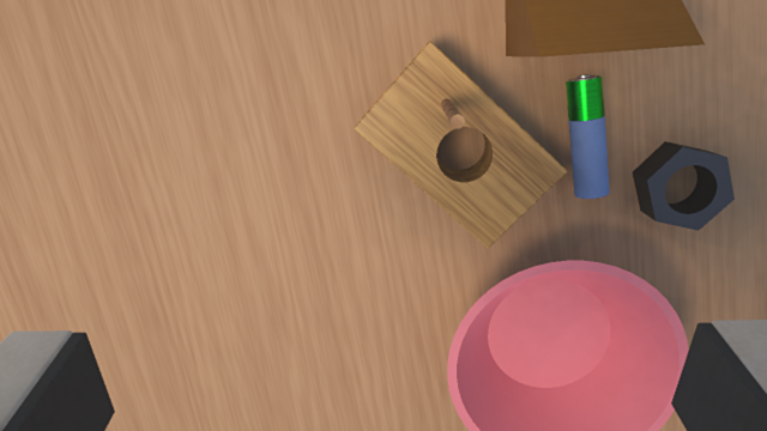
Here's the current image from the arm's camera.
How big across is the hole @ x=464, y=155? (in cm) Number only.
2.2
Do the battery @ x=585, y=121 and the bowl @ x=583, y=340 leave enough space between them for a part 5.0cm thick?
nope
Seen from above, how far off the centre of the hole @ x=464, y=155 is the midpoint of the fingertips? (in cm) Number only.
2.5
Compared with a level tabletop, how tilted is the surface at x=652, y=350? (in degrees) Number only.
62
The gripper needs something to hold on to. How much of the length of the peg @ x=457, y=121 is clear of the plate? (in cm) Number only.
5.9
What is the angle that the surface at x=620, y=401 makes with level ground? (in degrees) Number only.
61
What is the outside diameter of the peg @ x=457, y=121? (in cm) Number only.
0.4
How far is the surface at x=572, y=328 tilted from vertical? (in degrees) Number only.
90
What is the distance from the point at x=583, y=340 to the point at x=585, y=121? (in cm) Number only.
10.4
